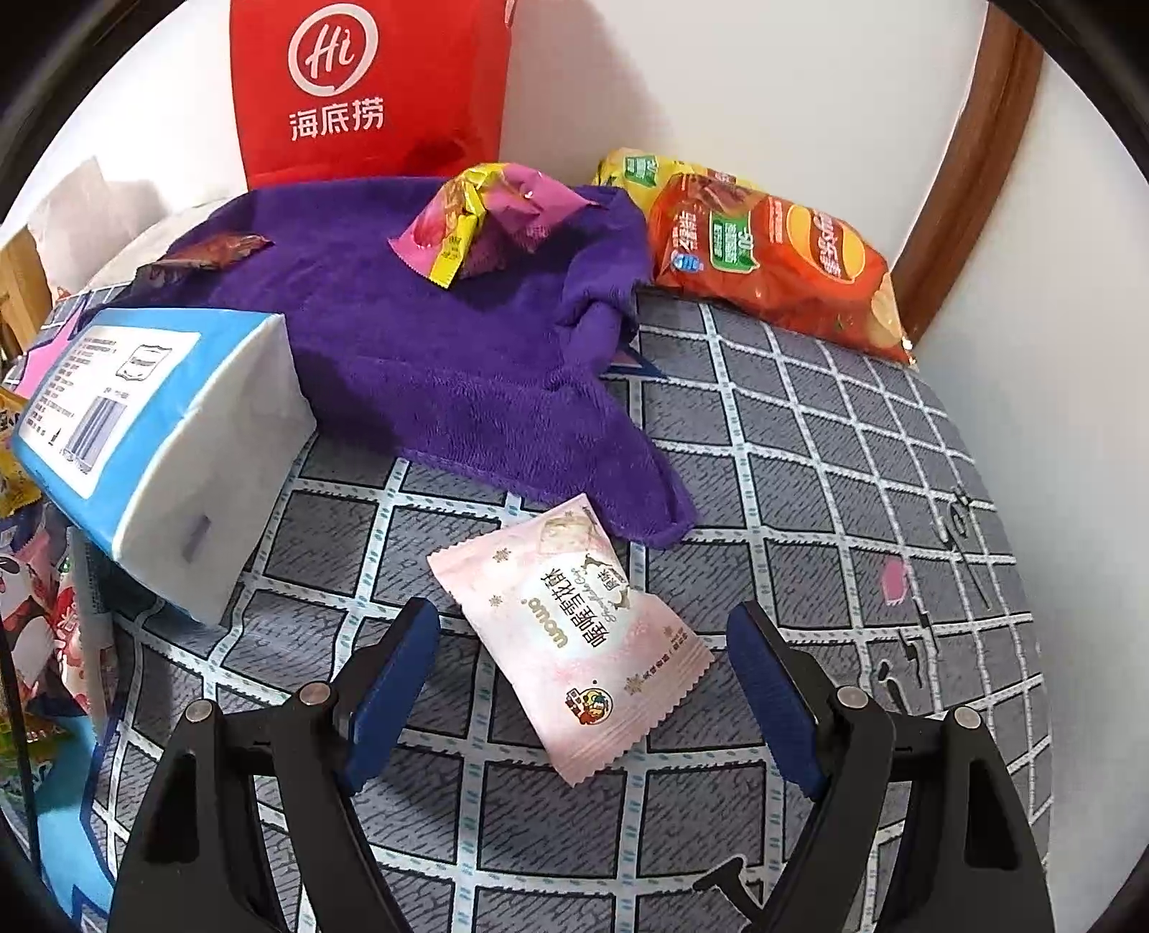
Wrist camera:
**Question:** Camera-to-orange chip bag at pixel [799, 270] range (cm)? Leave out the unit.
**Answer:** 22.4

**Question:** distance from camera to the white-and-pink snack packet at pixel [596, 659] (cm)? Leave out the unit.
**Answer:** 10.2

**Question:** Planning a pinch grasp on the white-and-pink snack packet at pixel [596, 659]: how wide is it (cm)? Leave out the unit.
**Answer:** 4.0

